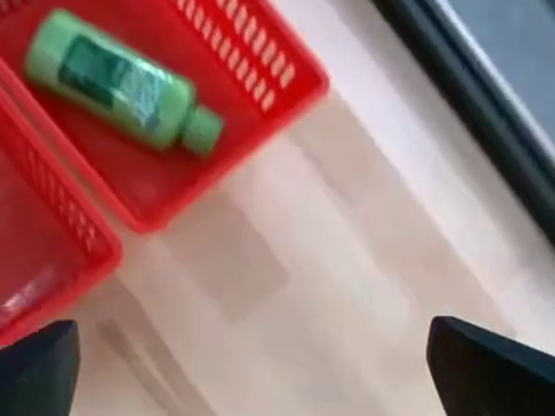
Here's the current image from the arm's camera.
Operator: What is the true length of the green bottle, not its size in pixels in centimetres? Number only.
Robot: 9.7
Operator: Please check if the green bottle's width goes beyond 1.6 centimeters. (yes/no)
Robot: Yes
